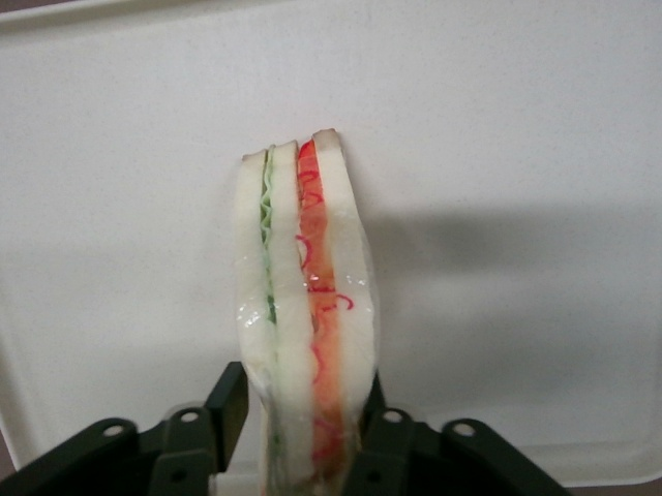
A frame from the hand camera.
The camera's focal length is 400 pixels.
Out of the spot at pixel x=228, y=413 and the spot at pixel x=631, y=163, which one is the farther away? -> spot at pixel x=631, y=163
Who's closer to the camera, the spot at pixel x=387, y=228 or the spot at pixel x=293, y=238? -> spot at pixel x=293, y=238
How far from the camera would you say the spot at pixel x=363, y=398 is? (in centimetres) Roughly is fine. Leave out the unit. -> 13
Estimate the extra distance from the camera to the spot at pixel x=517, y=370 compared with the spot at pixel x=455, y=84. (in centimetres) Roughly is fine. Leave out the unit. -> 3
What's the 3D distance the spot at pixel x=293, y=238 to the spot at pixel x=517, y=370? (in centimetres) Roughly is fine. Leave out the unit. -> 14
